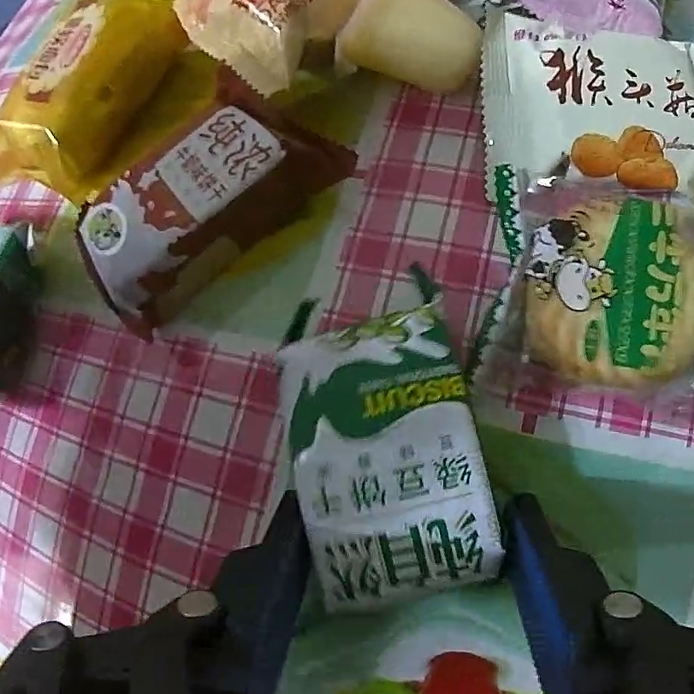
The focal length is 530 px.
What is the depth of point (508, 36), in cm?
13.5
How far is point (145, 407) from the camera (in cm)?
14.3
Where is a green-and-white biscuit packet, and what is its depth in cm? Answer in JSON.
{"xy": [394, 456], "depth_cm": 10.6}
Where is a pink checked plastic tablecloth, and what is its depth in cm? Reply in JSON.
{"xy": [121, 447], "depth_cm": 14.0}
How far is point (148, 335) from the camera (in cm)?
13.7
